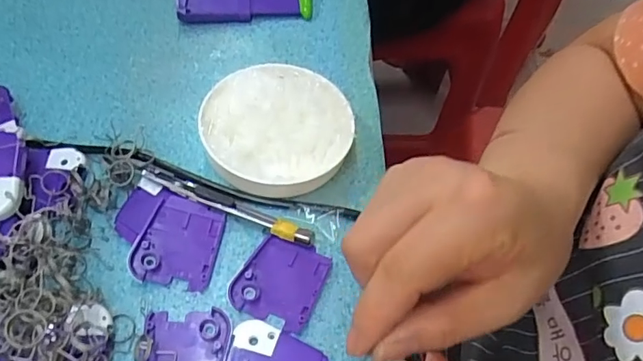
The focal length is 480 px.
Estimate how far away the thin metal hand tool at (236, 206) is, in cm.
33.2
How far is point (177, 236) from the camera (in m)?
0.318
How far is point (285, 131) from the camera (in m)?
0.338
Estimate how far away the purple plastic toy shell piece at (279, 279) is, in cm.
31.2
